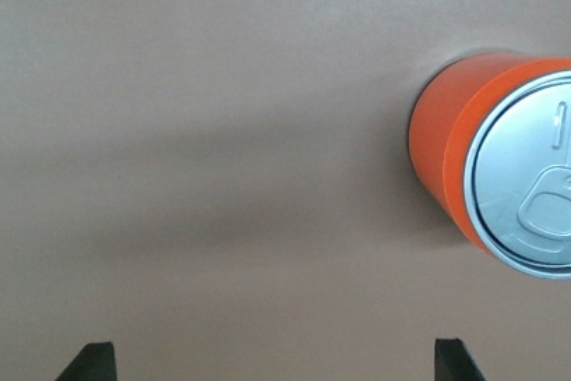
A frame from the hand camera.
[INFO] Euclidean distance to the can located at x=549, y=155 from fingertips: 12.7 inches
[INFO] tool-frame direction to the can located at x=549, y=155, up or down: up
